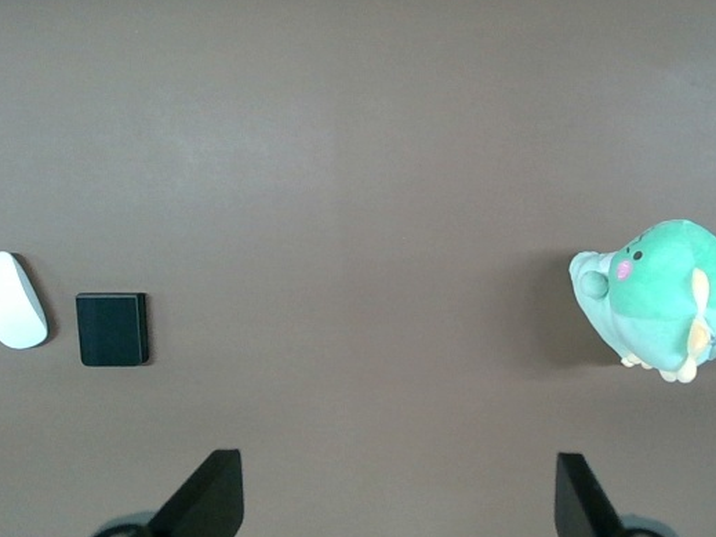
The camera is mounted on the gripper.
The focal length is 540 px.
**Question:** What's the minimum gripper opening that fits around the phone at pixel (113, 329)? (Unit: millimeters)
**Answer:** Roughly 78 mm

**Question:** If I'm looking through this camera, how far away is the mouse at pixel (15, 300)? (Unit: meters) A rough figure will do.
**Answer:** Roughly 0.60 m

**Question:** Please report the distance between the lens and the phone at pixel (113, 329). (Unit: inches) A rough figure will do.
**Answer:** Roughly 24 in

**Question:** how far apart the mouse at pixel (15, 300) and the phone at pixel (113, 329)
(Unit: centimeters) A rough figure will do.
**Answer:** Roughly 12 cm

